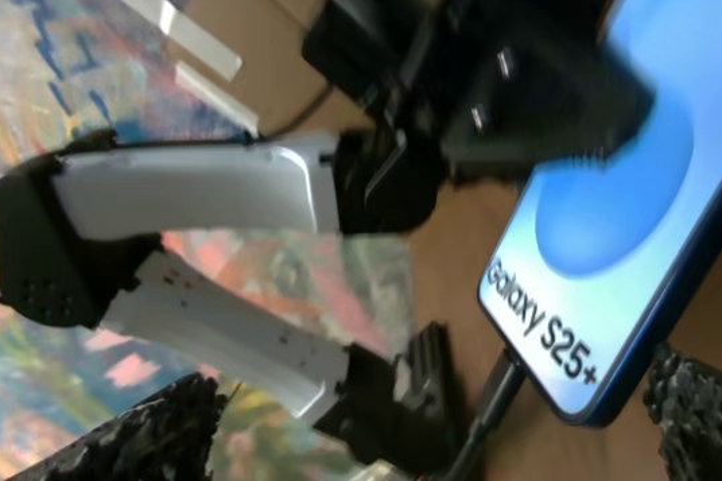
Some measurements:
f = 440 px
TCP to the phone along tool axis (m): 0.024
end effector lateral offset to the phone (m; use signs: + is left): -0.049
wrist-cam vertical offset from the gripper's centerline to the phone (m; positive means up): 0.030
